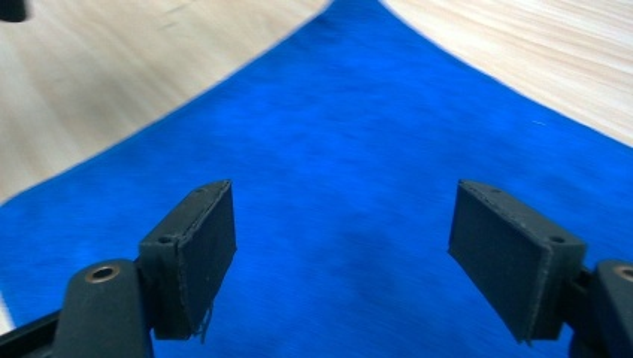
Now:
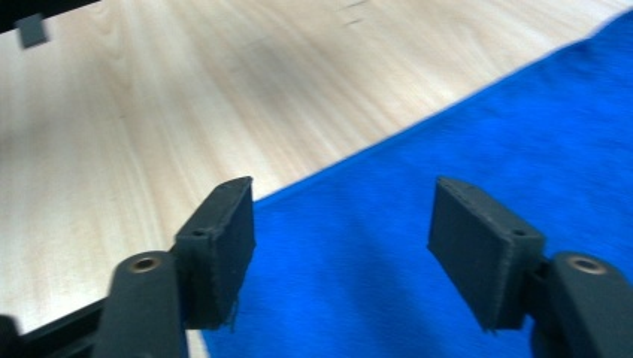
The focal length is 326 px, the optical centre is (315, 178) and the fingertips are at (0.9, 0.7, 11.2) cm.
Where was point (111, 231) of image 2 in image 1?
out of view
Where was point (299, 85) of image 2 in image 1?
[115, 85]
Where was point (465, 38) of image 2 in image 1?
[258, 25]
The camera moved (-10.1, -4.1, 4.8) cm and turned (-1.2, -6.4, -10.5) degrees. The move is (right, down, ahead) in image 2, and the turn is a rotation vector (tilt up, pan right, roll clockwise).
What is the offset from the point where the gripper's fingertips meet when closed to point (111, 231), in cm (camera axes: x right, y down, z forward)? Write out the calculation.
In image 1: out of view, so can't triangulate
Depth ≈ 17.1 cm
Right of the camera ≈ -10.9 cm
Down from the camera ≈ 2.8 cm
Offset = (right, down, depth) − fingertips = (-10.9, 2.8, 17.1) − (0.9, 0.7, 11.2) = (-11.8, 2.1, 5.9) cm
Is that point where the fingertips would close? no
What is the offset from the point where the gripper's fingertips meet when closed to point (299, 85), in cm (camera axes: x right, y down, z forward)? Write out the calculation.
In image 1: (115, 85)
Lens distortion: small
Without the rotation = (115, 85) rotated by (1.2, 6.4, 10.5) degrees = (180, 53)
Parallax in x = 180 − 299 = -119 px
Pixels from centre = 180 − 315 = -135 px
Depth = (focal length × move right − pixels from centre × move ahead) ÷ parallax = (326 × (-10.1) − (-135) × 4.8) ÷ (-119) = (-3292.6 − (-648)) ÷ (-119) = -2644.6 ÷ (-119) = 22.2 cm
Right of the camera = (x − centre x) × depth ÷ focal length = (299 − 315) × 22.2 ÷ 326 = -1.1 cm
Down from the camera = (y − centre y) × depth ÷ focal length = (85 − 178) × 22.2 ÷ 326 = -6.3 cm
Offset = (right, down, depth) − fingertips = (-1.1, -6.3, 22.2) − (0.9, 0.7, 11.2) = (-2.0, -7.0, 11.0) cm
Is that point where the fingertips would close? no
